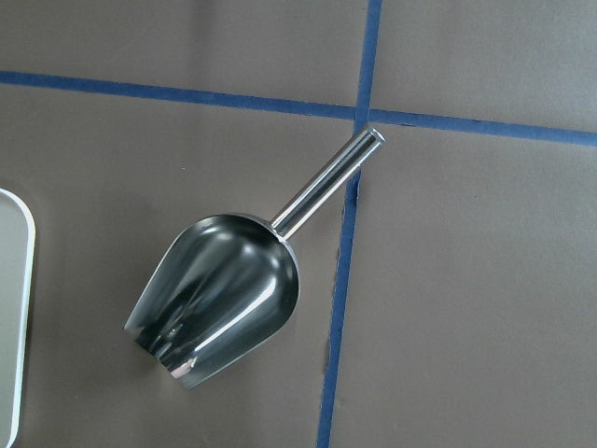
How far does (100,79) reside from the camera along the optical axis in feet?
1.105

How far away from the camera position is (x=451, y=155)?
1.110 feet

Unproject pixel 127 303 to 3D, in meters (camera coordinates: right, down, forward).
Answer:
(-0.138, 0.065, 0.346)

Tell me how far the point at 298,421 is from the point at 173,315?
135 millimetres

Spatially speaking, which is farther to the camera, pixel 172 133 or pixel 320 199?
pixel 172 133

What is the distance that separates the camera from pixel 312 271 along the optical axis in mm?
345

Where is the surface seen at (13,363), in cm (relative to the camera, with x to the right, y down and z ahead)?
(-22.9, 11.3, 34.3)

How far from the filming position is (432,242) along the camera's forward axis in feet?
1.123

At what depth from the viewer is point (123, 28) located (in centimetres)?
33.5

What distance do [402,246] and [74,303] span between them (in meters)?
0.267

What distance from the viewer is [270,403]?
35.0cm

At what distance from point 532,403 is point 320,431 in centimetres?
17.4

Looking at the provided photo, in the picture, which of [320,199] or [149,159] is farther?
[149,159]

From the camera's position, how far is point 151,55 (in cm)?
33.6

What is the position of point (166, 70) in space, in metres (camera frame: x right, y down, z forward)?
(-0.104, -0.119, 0.336)

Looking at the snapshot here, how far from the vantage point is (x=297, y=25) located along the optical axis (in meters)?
0.334

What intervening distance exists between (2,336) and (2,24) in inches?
9.68

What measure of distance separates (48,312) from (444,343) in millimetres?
319

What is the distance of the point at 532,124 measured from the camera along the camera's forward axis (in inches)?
13.25

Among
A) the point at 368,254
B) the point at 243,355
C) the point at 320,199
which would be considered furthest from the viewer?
the point at 368,254

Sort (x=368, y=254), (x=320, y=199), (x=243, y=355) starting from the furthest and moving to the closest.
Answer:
(x=368, y=254) → (x=243, y=355) → (x=320, y=199)

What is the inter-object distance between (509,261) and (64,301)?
357 mm
